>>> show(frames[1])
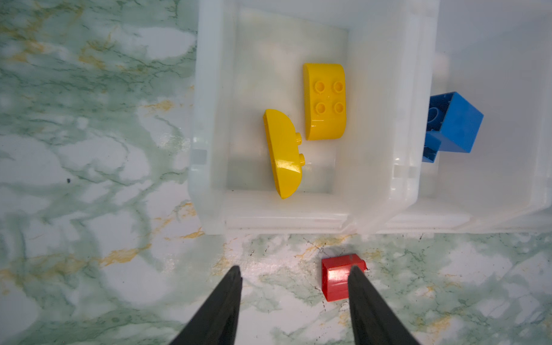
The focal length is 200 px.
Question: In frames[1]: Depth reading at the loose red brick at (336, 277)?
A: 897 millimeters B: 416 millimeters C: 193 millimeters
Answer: C

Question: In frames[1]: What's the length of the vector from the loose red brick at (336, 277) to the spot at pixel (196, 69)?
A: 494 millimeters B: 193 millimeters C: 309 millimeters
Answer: B

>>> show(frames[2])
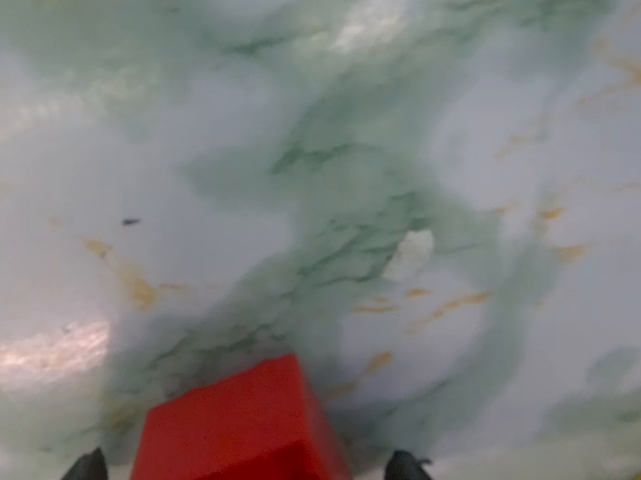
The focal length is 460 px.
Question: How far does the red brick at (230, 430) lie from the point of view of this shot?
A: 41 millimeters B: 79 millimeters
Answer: B

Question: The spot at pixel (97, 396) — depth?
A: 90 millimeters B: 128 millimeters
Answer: A

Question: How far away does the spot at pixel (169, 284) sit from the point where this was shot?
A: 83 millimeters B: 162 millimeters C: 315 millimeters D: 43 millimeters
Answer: A

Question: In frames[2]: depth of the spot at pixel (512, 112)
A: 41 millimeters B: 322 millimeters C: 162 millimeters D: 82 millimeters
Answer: D

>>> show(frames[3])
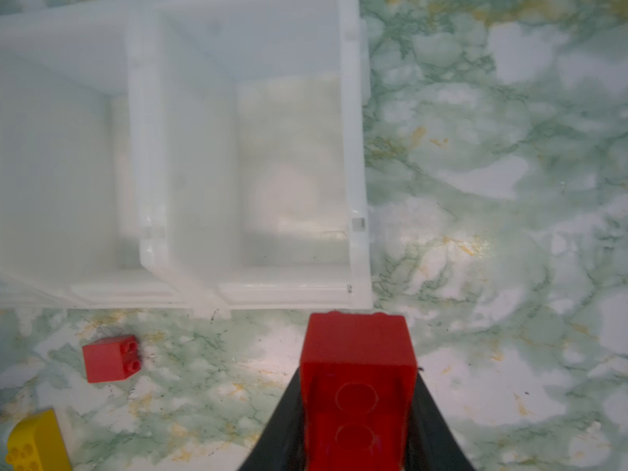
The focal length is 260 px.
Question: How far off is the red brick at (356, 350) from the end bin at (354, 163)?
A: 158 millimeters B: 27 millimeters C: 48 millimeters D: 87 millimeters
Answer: D

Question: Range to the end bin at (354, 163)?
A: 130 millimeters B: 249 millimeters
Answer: A

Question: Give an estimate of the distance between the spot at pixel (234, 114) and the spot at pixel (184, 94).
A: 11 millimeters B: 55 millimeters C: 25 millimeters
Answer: B

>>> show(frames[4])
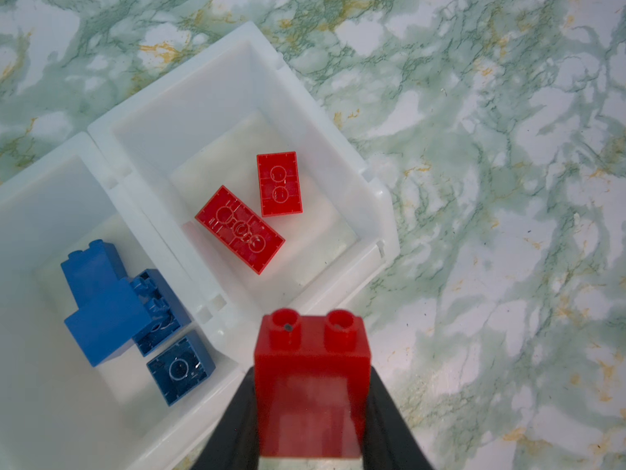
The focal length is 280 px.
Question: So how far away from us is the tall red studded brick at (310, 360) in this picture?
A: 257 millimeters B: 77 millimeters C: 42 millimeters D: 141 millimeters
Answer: B

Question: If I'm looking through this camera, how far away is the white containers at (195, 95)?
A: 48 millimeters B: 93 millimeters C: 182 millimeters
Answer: C

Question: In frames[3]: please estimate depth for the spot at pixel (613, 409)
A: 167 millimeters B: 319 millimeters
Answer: A

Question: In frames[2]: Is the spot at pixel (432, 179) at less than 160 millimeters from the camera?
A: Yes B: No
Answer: A

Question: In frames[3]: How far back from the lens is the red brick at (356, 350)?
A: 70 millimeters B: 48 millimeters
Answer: A

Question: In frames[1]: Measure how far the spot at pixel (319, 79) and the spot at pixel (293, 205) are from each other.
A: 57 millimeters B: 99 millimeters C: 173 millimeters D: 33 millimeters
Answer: B

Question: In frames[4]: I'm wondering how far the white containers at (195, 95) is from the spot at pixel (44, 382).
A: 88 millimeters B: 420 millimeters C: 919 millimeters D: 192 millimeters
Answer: D

